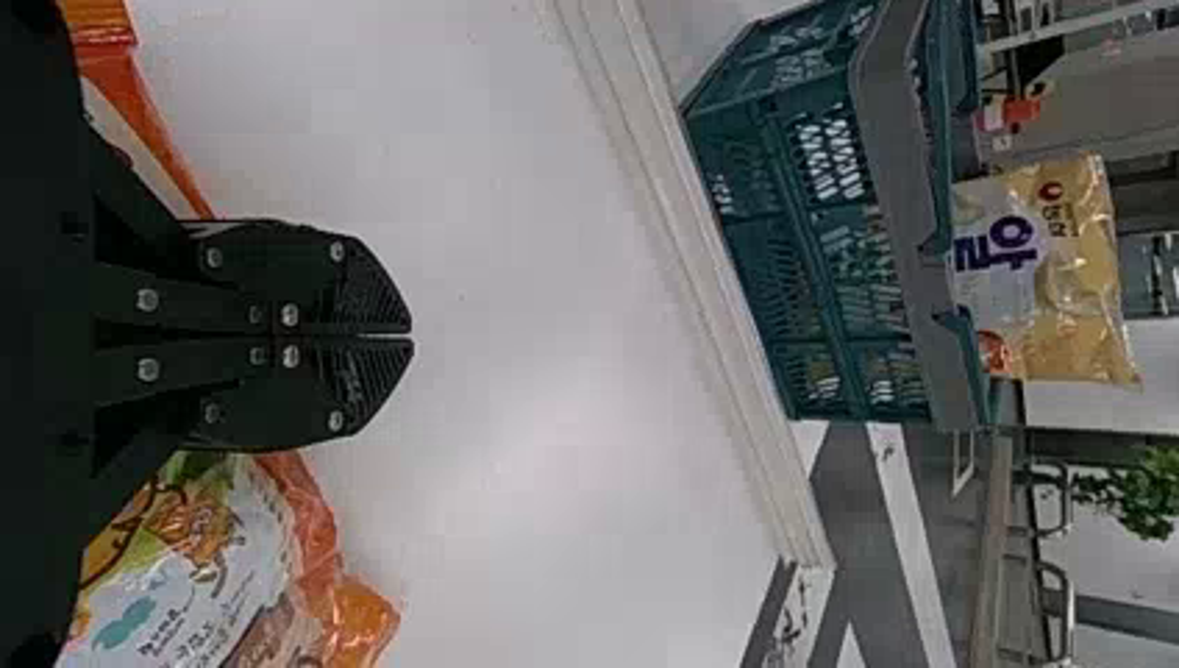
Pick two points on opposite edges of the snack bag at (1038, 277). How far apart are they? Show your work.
Physical size ~ 16.9 cm
Endpoints: (1021, 168), (1054, 380)
Size in the image = sqrt((1054 - 1021)**2 + (380 - 168)**2) = 215 px
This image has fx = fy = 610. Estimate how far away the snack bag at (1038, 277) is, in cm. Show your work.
Depth = focal length * physical size / size in the image = 610 * 16.9 / 215 = 47.9 cm
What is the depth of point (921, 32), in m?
0.338
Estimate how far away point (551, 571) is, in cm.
31.2
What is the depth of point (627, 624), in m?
0.359
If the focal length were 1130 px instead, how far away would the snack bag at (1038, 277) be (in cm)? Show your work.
Depth = focal length * physical size / size in the image = 1130 * 16.9 / 215 = 88.8 cm
